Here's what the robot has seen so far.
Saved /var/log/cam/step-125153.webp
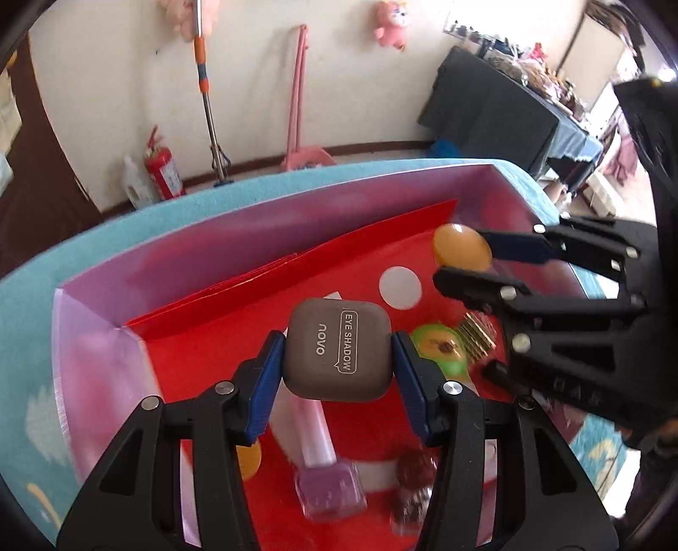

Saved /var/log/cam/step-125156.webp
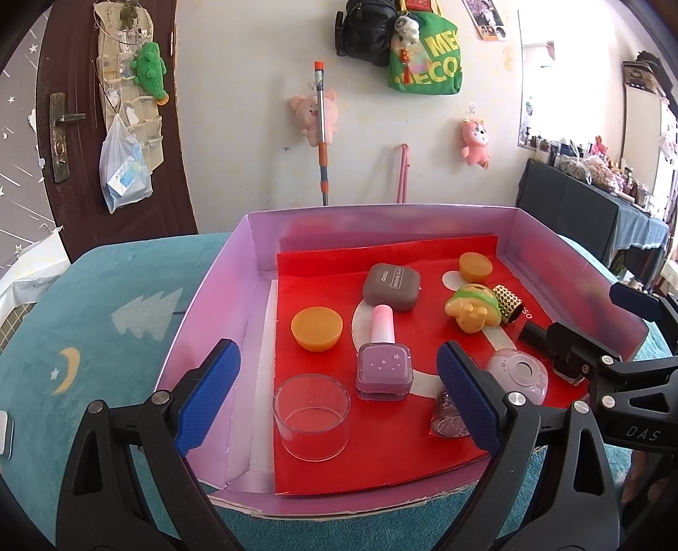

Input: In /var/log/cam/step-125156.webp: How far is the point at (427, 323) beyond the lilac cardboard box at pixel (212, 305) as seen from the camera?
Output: 5.6 centimeters.
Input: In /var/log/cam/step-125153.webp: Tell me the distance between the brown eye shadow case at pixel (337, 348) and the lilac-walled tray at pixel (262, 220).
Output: 7.0 centimeters.
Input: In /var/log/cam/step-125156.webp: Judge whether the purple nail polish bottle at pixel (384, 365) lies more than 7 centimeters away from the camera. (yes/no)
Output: Yes.
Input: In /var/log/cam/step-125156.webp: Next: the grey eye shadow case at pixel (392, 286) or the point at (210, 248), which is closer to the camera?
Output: The grey eye shadow case at pixel (392, 286).
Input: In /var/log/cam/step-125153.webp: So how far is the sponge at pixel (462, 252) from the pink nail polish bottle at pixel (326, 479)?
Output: 13.7 centimeters.
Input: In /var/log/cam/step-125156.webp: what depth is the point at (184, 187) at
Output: 107.8 centimeters.
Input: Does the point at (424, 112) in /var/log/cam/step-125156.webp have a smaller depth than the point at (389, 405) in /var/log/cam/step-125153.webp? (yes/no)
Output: No.
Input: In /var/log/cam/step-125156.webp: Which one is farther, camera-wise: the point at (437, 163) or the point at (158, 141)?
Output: The point at (437, 163).
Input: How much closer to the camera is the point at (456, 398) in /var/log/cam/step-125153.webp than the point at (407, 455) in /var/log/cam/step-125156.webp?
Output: 4.7 centimeters.
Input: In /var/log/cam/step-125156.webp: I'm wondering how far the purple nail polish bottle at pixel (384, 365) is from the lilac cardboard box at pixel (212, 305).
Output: 11.1 centimeters.
